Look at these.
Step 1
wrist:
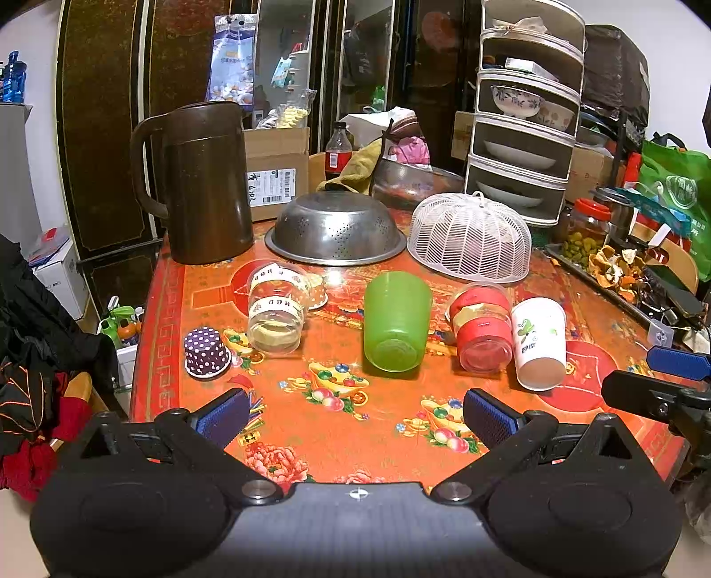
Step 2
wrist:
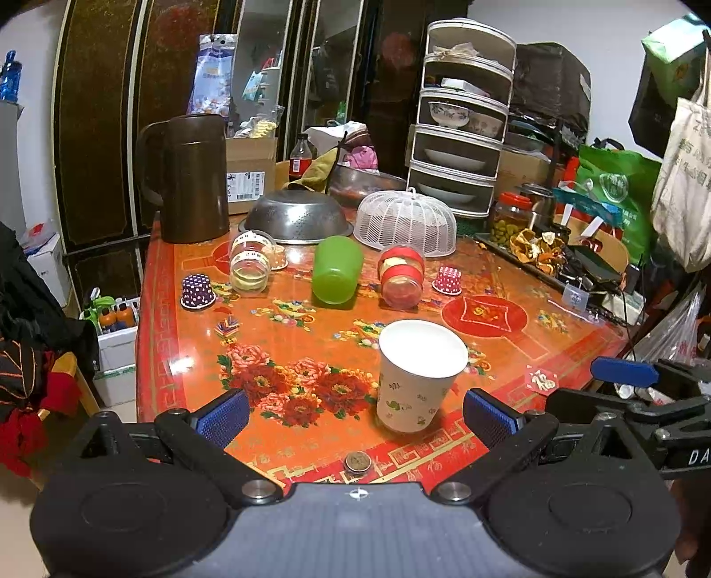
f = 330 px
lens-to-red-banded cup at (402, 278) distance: 41 cm
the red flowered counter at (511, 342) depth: 41 cm
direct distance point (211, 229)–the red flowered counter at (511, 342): 57 cm
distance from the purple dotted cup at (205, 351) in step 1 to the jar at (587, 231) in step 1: 65 cm
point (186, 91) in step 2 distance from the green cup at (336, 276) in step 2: 100 cm
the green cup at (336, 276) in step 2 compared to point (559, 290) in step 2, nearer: the green cup at (336, 276) in step 2
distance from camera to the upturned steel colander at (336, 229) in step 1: 49 cm
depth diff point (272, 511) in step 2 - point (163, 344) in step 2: -27 cm
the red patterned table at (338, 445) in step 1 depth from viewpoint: 24 cm
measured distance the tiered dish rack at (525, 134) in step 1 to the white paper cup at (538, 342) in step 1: 46 cm
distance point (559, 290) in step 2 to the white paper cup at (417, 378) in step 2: 52 cm
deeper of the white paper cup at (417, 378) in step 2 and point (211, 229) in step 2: point (211, 229) in step 2
